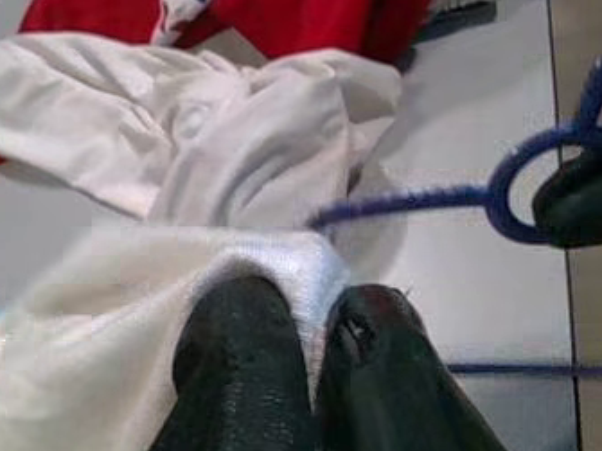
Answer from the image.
**How much farther into the scene does pixel (191, 70) lie than pixel (274, 300)? Tell me briefly.**
Behind pixel (274, 300), at a greater camera distance, sits pixel (191, 70), by 16.4 inches.

**nearer the camera? pixel (230, 105) or pixel (281, 311)
Tell me briefly.**
In the depth comparison of pixel (230, 105) and pixel (281, 311), the closer one is pixel (281, 311).

**How long would a straight line from pixel (191, 70) to pixel (230, 105) be? Tell me briefly.**
The 3D distance between pixel (191, 70) and pixel (230, 105) comes to 4.6 inches.

**Which sits further from the lens, pixel (489, 133) or pixel (141, 94)? Tell me briefly.**
Ranking pixel (141, 94) and pixel (489, 133) by depth, the farther comes out as pixel (141, 94).

